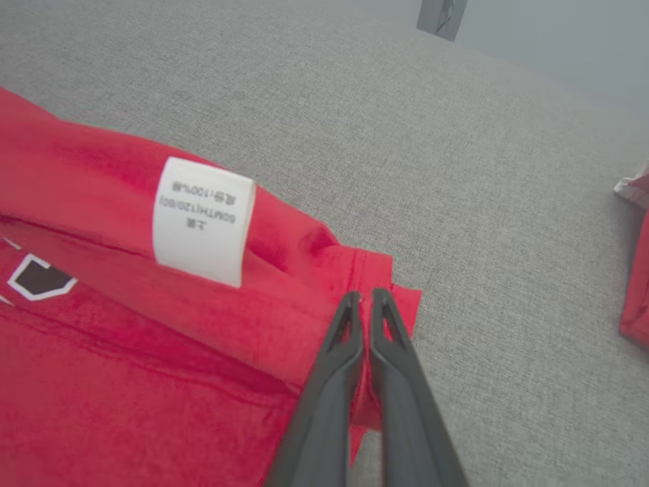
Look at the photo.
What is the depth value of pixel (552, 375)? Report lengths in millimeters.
Estimated at 138 mm.

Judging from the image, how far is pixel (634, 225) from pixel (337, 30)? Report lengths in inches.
roughly 10.7 in

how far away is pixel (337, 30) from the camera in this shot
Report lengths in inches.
I'd estimate 11.7 in.

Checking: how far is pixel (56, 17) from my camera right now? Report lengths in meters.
It's 0.269 m away.

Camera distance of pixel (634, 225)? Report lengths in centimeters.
19.1 cm.

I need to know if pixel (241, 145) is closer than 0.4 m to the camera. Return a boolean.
True

